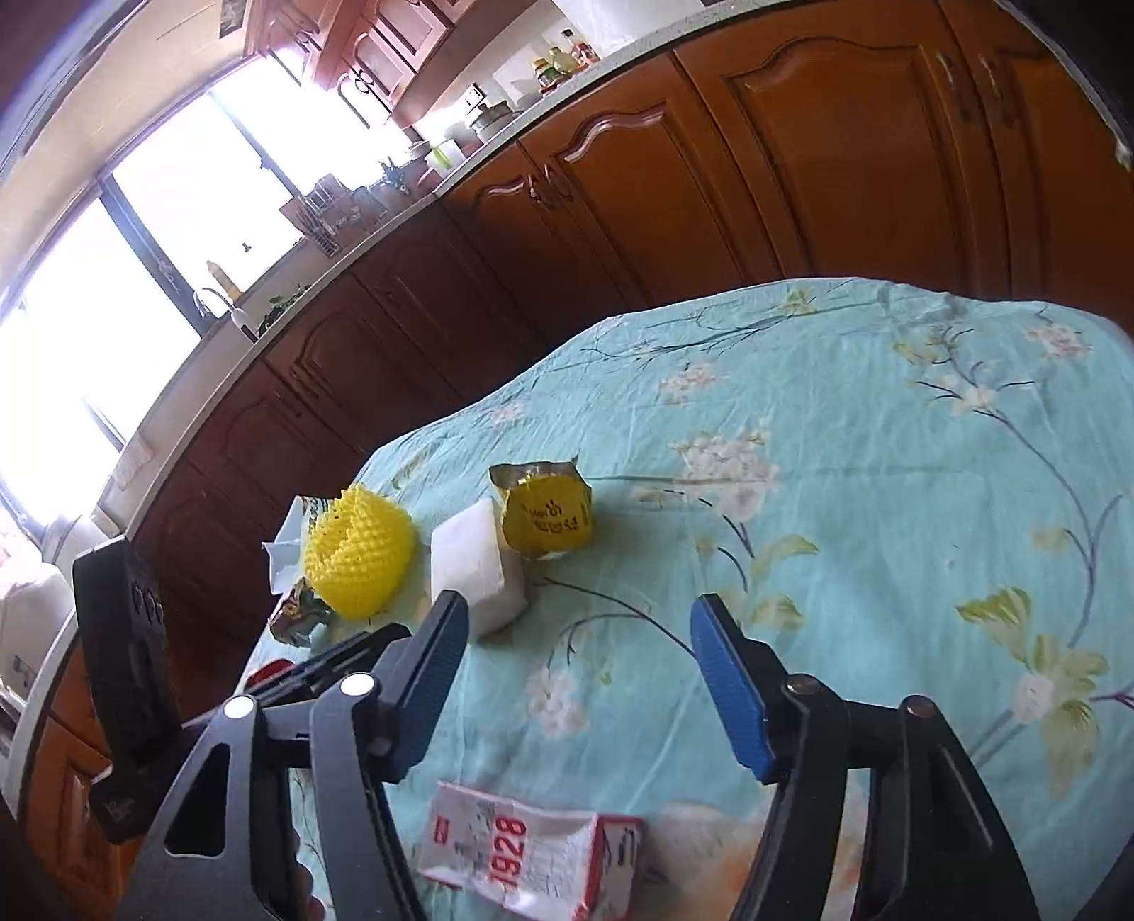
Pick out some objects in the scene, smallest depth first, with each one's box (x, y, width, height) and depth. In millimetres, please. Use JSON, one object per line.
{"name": "yellow snack package", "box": [489, 460, 104, 98], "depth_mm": 211}
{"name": "yellow foam net", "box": [303, 483, 114, 136], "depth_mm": 286}

